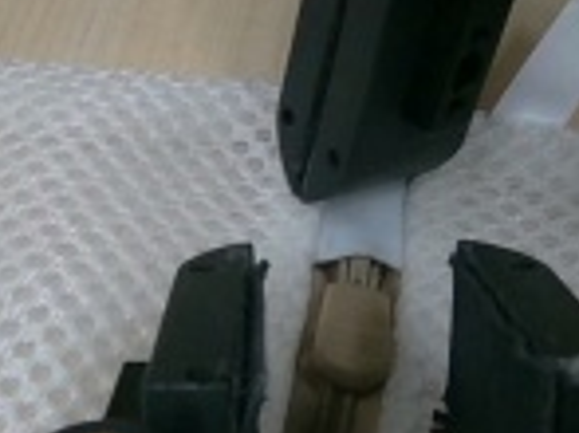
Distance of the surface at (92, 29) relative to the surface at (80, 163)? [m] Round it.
0.03
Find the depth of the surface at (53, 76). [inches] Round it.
6
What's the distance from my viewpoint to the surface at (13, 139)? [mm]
138
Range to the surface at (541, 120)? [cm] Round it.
14
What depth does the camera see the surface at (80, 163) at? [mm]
136
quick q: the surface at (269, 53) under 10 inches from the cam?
yes
